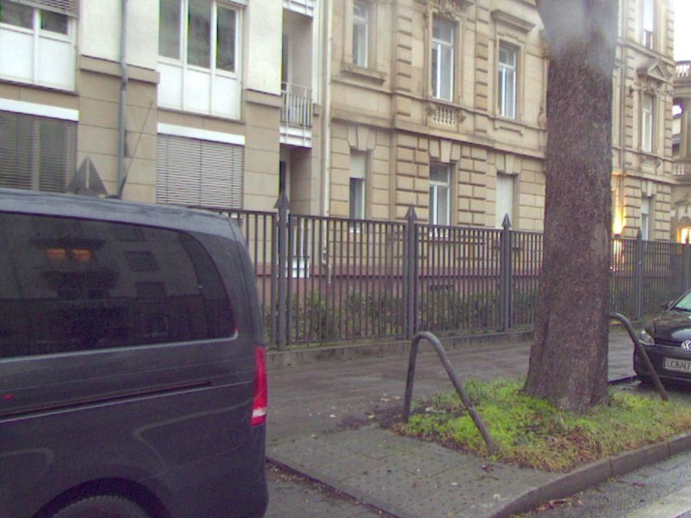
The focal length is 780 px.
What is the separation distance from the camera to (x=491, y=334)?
1315cm

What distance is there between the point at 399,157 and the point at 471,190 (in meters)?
3.02

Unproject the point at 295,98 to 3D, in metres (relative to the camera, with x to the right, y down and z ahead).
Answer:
(-1.15, -3.56, 18.08)

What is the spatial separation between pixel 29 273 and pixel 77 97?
40.3ft

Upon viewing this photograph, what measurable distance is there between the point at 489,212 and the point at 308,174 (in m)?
7.00

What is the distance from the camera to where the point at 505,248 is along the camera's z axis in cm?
1369

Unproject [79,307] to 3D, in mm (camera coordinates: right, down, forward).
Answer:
(-1076, 191, 3171)

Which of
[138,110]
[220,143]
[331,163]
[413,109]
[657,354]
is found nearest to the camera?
[657,354]

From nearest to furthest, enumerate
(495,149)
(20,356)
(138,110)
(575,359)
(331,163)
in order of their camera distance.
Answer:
(20,356), (575,359), (138,110), (331,163), (495,149)

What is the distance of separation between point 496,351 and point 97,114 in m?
8.42

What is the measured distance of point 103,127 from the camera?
14742 mm

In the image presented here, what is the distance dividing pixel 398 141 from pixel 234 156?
507cm

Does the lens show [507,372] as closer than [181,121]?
Yes

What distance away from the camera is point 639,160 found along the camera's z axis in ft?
96.5

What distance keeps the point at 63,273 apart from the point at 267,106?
14704 millimetres

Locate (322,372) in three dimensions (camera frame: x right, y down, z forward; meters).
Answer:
(-0.28, 1.35, 9.63)

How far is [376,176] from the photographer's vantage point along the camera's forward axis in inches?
779

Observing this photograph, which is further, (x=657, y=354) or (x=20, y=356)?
(x=657, y=354)

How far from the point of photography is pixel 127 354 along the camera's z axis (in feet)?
10.6

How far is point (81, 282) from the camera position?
10.1ft

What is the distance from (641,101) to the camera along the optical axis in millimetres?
29341

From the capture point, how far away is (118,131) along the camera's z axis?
14.9 m

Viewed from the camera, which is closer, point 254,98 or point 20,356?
point 20,356
